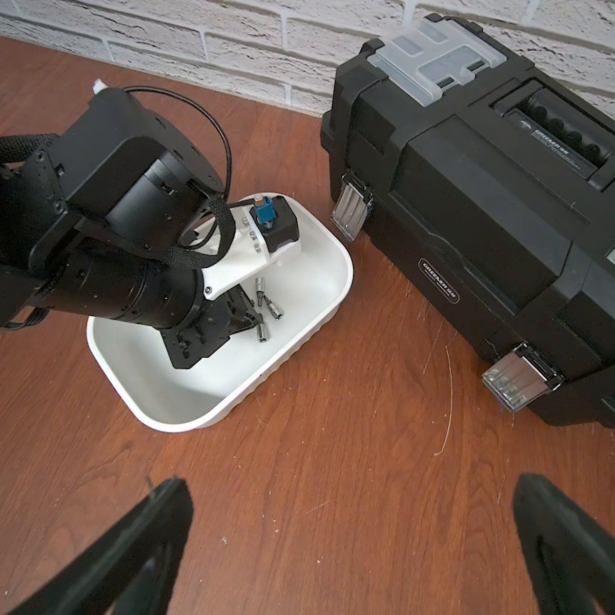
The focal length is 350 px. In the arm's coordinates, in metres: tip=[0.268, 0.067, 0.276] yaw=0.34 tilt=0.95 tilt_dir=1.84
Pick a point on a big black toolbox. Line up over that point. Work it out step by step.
Big black toolbox: pixel (602, 276)
Going straight down, the gripper lands at: (326, 498)
Error right in the image ≈ 0.187 m
Error up in the image ≈ 0.134 m
Image right, in the arm's axes = (cos(yaw), sin(yaw)) = (cos(0.34), sin(0.34)) = (0.943, 0.333)
Image up, in the arm's axes = (-sin(yaw), cos(yaw)) = (-0.333, 0.943)
Move = error right * image right + error up * image up = 0.187 * (0.943, 0.333) + 0.134 * (-0.333, 0.943) = (0.132, 0.189) m
Goal = tip + move = (0.268, 0.067) + (0.132, 0.189) = (0.400, 0.256) m
Length of the move = sqrt(0.132^2 + 0.189^2) = 0.231 m
Lined up to begin with (within 0.02 m)? 0.231 >= 0.02, so no
